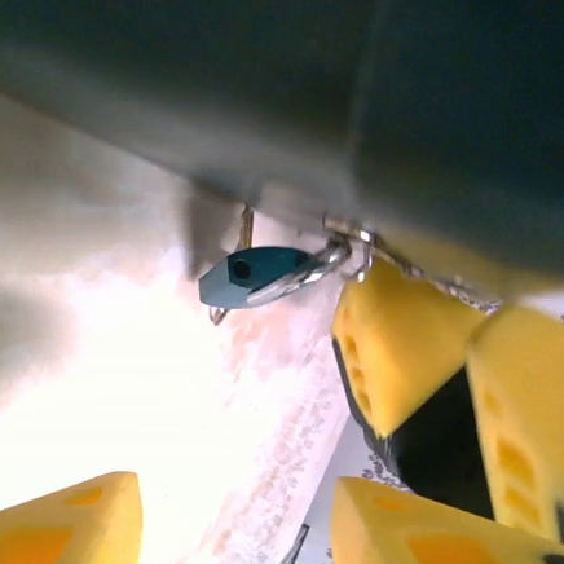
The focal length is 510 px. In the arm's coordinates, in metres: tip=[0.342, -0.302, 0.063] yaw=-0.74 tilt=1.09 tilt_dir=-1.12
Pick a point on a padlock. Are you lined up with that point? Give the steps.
Padlock: at (249, 274)
Where the gripper would land if it went straight down: (52, 397)
Error right in the picture: about 0.040 m
Error up in the picture: about 0.016 m
Picture right, in the arm's axes = (cos(yaw), sin(yaw)) = (cos(-0.74), sin(-0.74)) = (0.738, -0.674)
Picture up, in the arm's axes = (-sin(yaw), cos(yaw)) = (0.674, 0.738)
Move = error right * picture right + error up * picture up = 0.040 * (0.738, -0.674) + 0.016 * (0.674, 0.738) = (0.040, -0.015) m
Goal = tip + move = (0.342, -0.302) + (0.040, -0.015) = (0.382, -0.317) m
Length of the move = sqrt(0.040^2 + (-0.015)^2) = 0.043 m
Lined up (within 0.02 m)? 0.043 >= 0.02, so no
